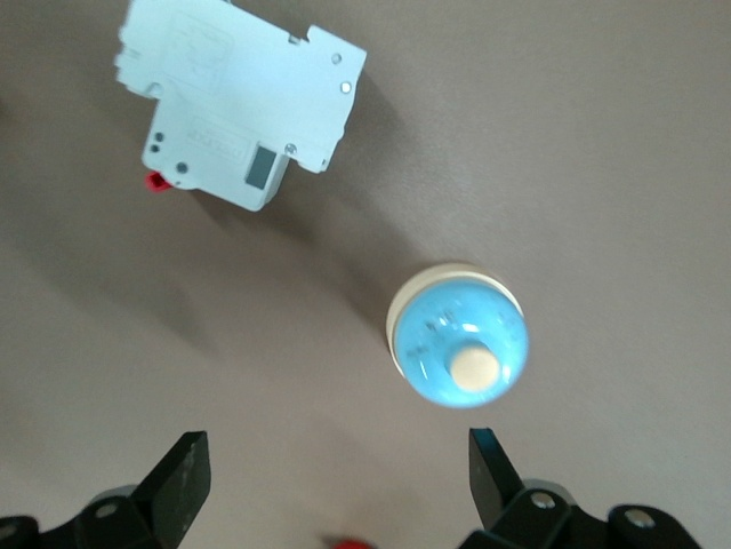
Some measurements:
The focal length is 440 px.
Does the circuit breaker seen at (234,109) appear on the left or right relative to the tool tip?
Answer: Left
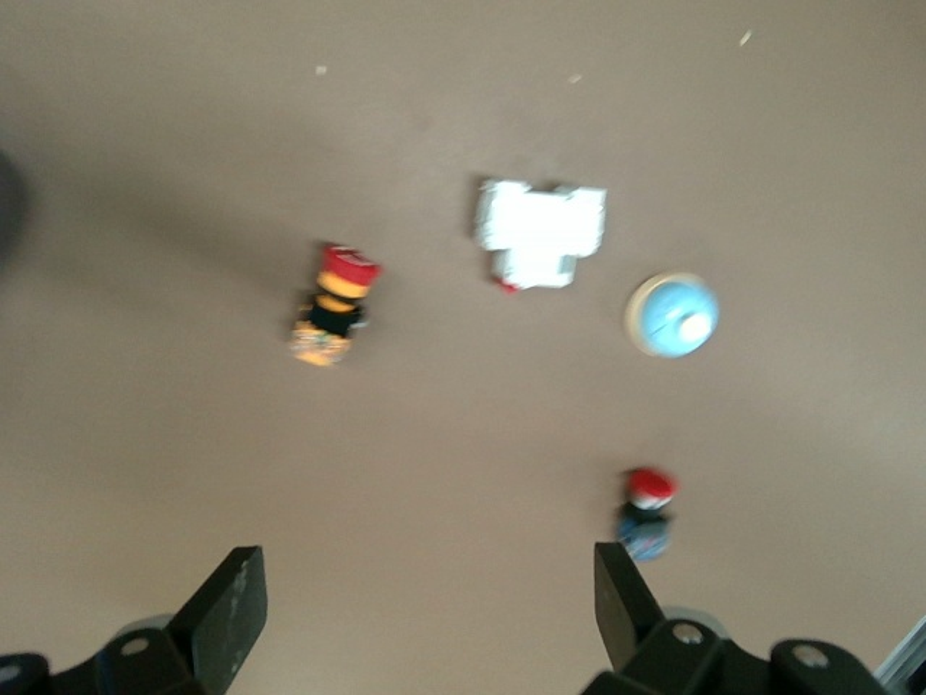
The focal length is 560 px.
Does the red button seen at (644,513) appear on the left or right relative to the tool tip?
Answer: Right
